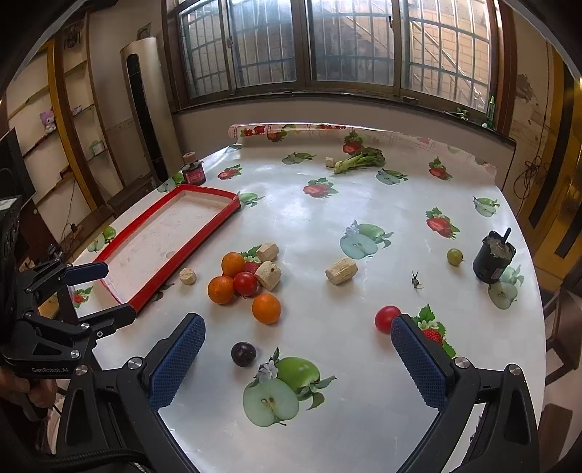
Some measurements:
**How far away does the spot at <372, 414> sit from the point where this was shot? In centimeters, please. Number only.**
17.5

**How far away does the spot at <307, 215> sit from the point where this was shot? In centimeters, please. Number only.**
40.5

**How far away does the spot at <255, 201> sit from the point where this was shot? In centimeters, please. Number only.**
45.5

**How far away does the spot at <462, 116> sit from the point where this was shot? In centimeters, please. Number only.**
81.3

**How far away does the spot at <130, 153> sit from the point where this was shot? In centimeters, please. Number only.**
162.4

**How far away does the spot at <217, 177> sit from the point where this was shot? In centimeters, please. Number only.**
56.4

